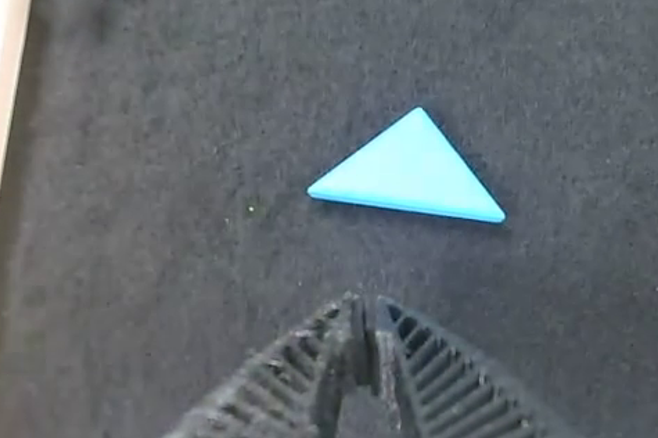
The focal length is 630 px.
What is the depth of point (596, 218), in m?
0.16
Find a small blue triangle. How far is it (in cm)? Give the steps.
Pixel: (407, 172)
Opposite edges: (405, 210), (419, 109)
Apparent size = sqrt((419 - 405)^2 + (210 - 109)^2) = 102 px
True size: about 2.5 cm
Distance from the camera = focal length * true size / apparent size = 630 * 2.5 / 102 = 15.4 cm
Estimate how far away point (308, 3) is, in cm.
16.2
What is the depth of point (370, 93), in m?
0.16
